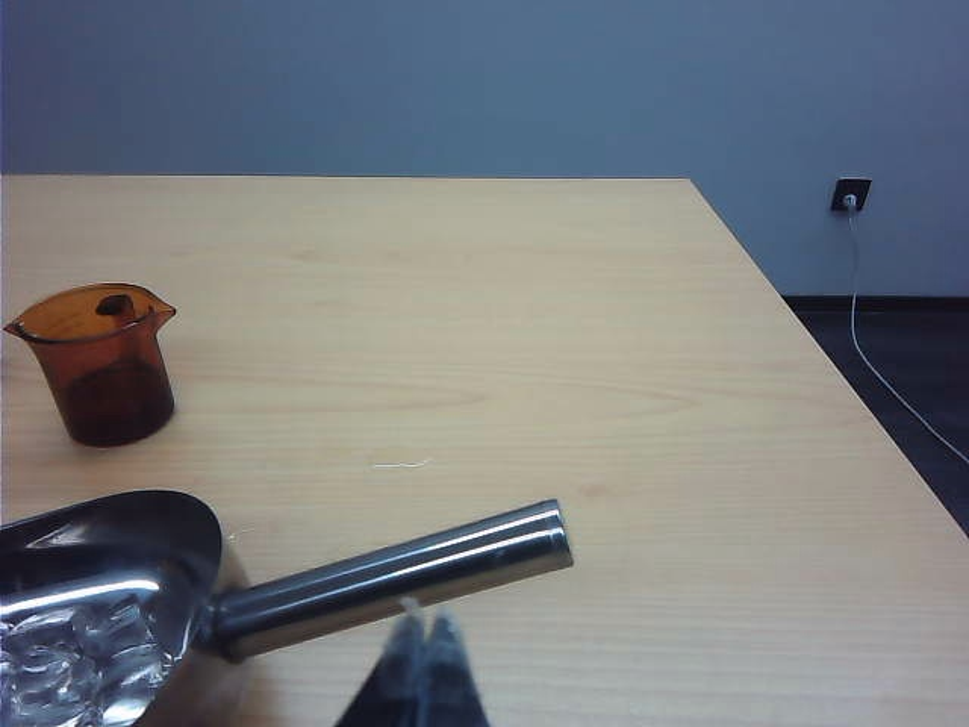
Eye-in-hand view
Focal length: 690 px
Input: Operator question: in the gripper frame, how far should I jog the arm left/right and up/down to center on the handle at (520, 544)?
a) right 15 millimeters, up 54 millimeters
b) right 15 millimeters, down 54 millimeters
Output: b) right 15 millimeters, down 54 millimeters
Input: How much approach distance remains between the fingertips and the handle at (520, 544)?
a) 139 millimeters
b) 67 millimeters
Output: b) 67 millimeters
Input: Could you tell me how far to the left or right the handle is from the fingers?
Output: right 15 millimeters
